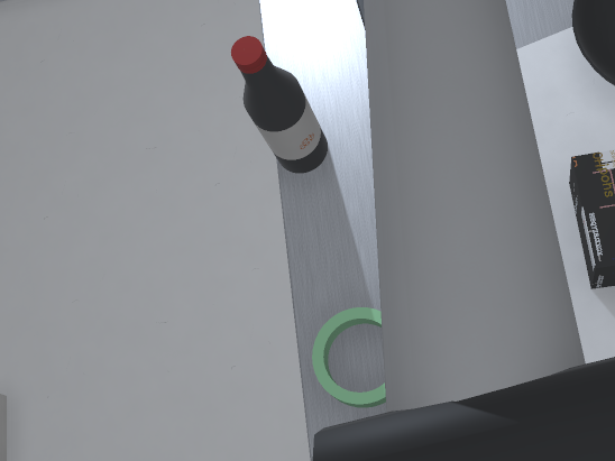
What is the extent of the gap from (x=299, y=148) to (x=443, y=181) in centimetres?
75.1

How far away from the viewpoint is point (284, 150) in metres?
1.030

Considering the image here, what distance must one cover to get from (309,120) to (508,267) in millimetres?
757

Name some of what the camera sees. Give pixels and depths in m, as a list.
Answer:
- bottle [280,109]: 0.950 m
- box [613,215]: 0.922 m

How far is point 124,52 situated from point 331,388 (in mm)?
1341

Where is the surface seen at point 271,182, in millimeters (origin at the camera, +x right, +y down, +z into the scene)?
(-73, -97, 1946)

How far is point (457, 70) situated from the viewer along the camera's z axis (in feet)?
1.025

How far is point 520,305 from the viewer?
9.93 inches

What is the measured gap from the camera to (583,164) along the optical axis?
945mm

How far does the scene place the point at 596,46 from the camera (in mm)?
1036

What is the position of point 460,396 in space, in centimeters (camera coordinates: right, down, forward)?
(3.7, 4.0, 23.6)

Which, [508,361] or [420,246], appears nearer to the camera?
[508,361]

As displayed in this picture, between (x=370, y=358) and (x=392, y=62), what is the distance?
0.703m

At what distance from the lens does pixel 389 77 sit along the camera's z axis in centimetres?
32.6

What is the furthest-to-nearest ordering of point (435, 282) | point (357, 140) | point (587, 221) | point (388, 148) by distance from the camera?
point (357, 140), point (587, 221), point (388, 148), point (435, 282)

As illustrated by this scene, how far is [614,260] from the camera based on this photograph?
35.78 inches

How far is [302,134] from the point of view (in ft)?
3.303

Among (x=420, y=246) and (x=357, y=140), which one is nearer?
(x=420, y=246)
